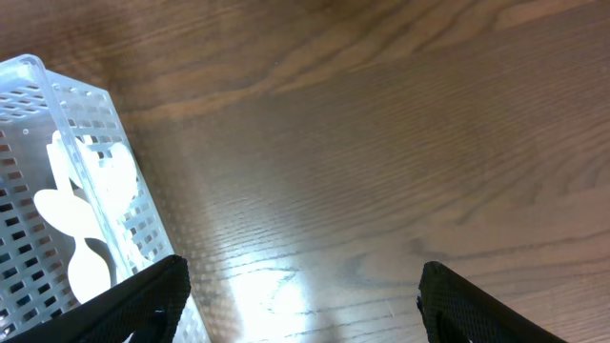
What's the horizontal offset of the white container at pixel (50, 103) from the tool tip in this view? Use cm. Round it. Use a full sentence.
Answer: Measured sideways from the fingers, the position of the white container at pixel (50, 103) is 18 cm to the left.
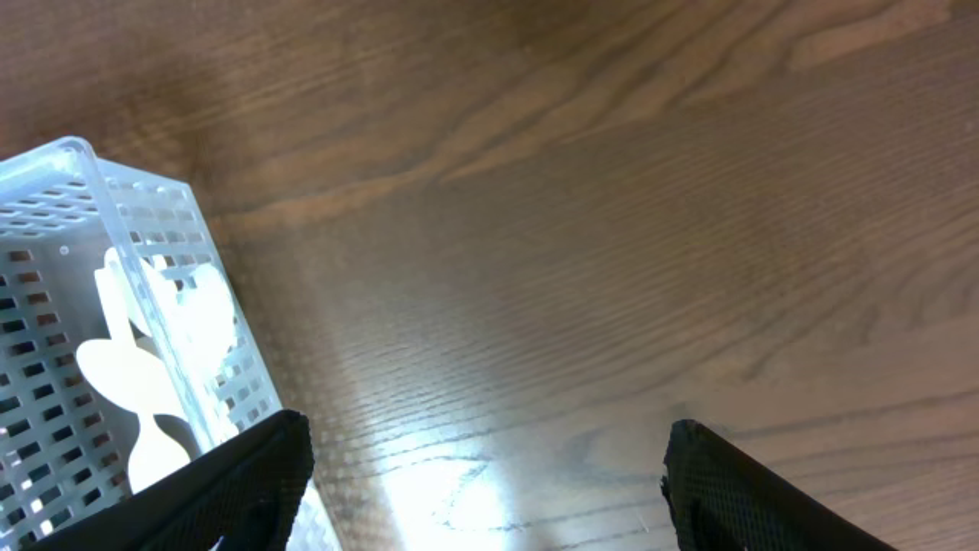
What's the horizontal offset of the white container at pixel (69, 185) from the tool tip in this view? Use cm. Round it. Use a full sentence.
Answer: Measured sideways from the fingers, the position of the white container at pixel (69, 185) is 21 cm to the left.
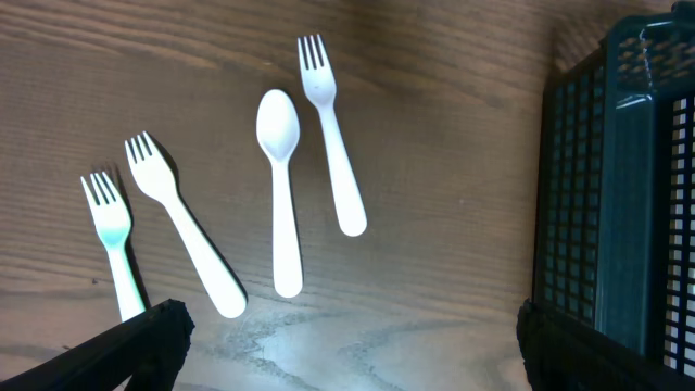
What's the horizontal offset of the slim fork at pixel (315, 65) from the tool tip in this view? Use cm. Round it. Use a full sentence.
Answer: Measured sideways from the fingers, the position of the slim fork at pixel (315, 65) is 3 cm to the left.
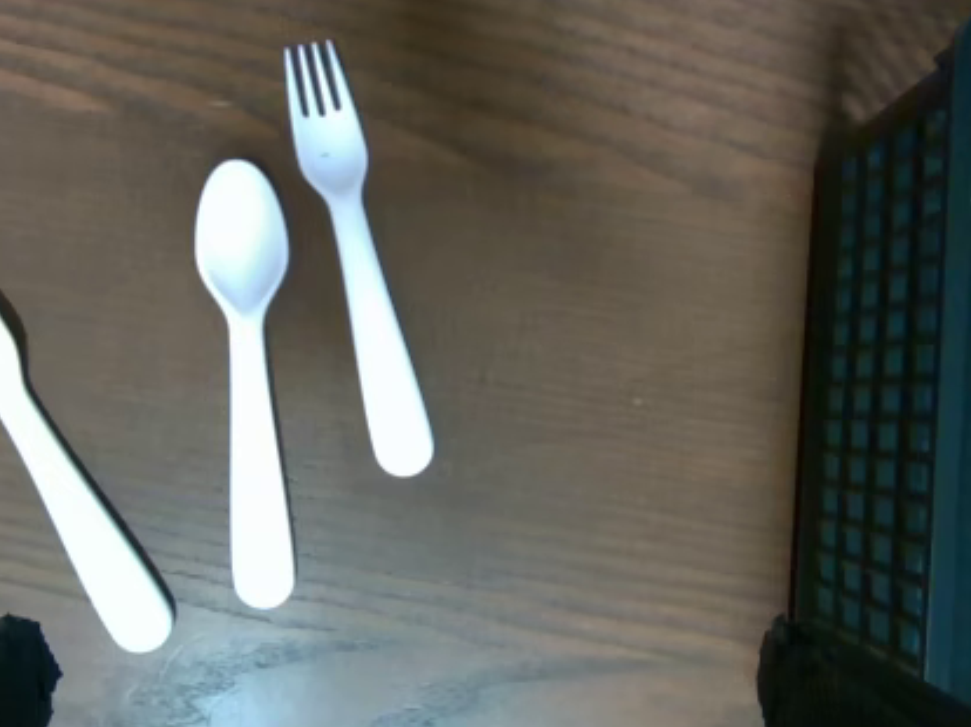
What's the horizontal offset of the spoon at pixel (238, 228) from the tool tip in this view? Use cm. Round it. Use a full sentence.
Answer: Measured sideways from the fingers, the position of the spoon at pixel (238, 228) is 6 cm to the left.
